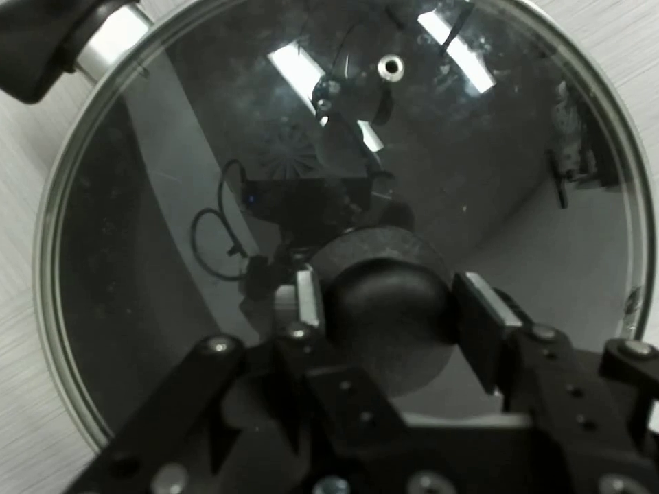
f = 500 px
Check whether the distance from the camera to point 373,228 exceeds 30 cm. No.
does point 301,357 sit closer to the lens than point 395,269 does Yes.
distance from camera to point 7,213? 27.9 cm.
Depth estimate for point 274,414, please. 11.9 cm.
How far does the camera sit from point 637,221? 20.9 cm.
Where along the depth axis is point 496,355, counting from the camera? 13.9 cm.
